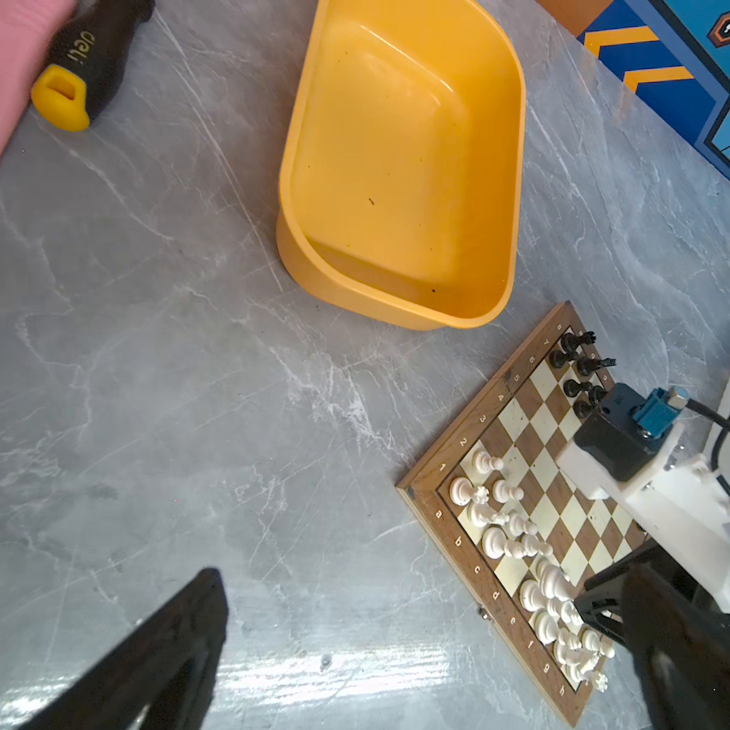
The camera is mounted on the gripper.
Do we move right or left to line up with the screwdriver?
The answer is left.
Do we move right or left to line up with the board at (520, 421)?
The answer is right.
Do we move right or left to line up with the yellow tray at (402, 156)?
The answer is left.
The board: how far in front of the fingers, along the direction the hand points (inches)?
About 8.7 inches.
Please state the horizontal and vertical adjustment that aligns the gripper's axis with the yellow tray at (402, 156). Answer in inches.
Move 0.6 inches left and 3.0 inches up.
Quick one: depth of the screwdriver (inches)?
8.0 inches, roughly.
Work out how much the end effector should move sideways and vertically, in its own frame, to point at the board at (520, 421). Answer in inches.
Shift 3.2 inches right and 4.3 inches down.
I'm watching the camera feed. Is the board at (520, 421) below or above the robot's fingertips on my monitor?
The board at (520, 421) appears above the robot's fingertips in the camera image.
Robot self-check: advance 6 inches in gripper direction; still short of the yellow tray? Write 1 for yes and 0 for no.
1
